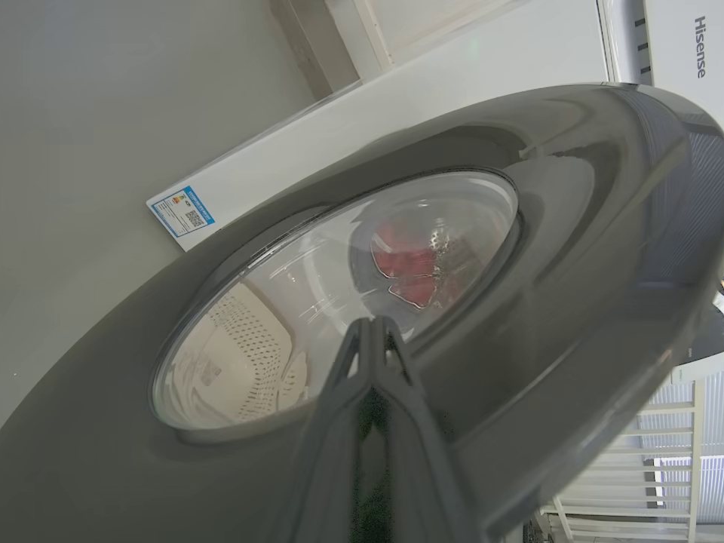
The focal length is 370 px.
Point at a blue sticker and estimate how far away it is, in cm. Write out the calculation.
Pixel: (182, 213)
Opposite edges: (172, 193), (191, 232)
Apparent size = sqrt((191 - 172)**2 + (232 - 193)**2) = 43 px
Physical size ~ 6.7 cm
Distance = focal length * physical size / apparent size = 370 * 6.7 / 43 = 57.7 cm
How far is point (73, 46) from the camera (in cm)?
55.7
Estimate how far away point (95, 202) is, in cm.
54.6
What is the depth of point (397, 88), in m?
0.39
